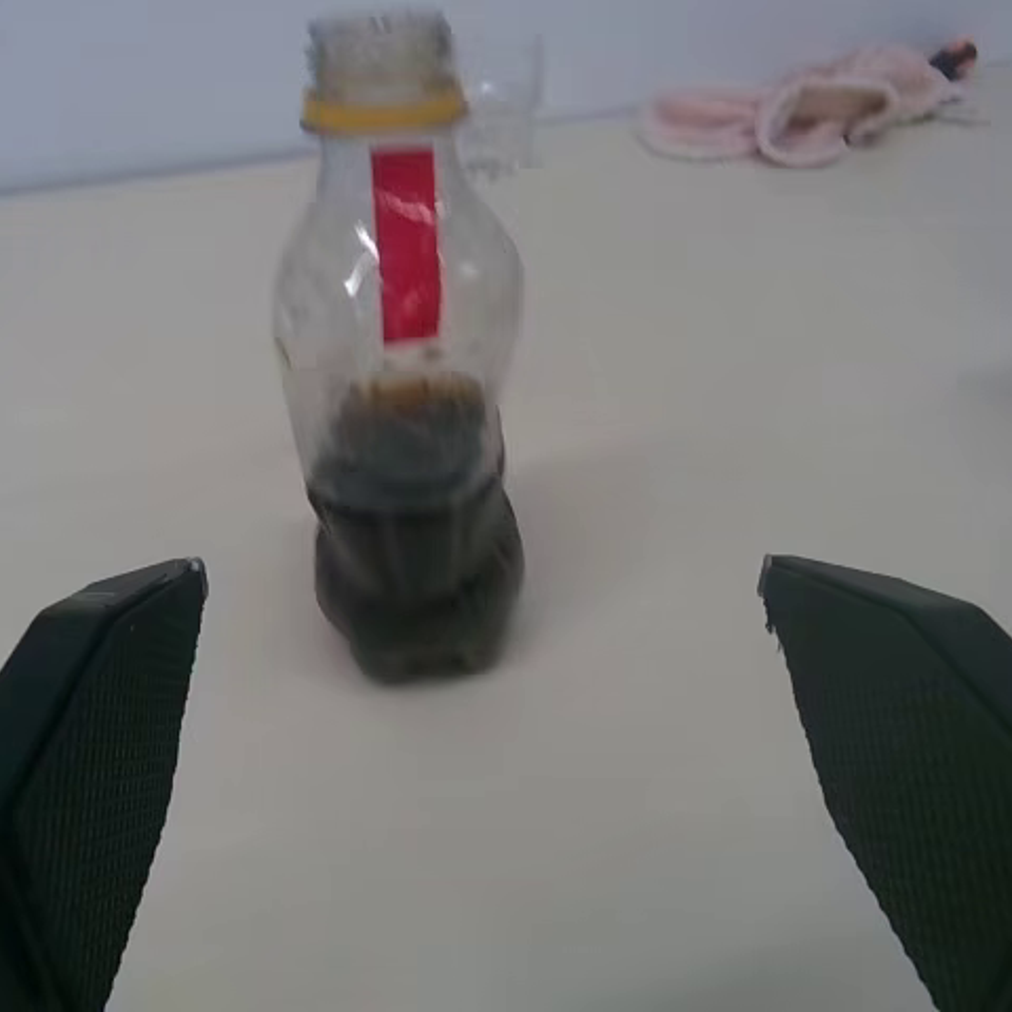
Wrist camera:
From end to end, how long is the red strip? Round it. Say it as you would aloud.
Four centimetres.

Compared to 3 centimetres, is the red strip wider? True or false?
False.

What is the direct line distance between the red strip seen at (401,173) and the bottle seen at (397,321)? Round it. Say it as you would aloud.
Three centimetres.

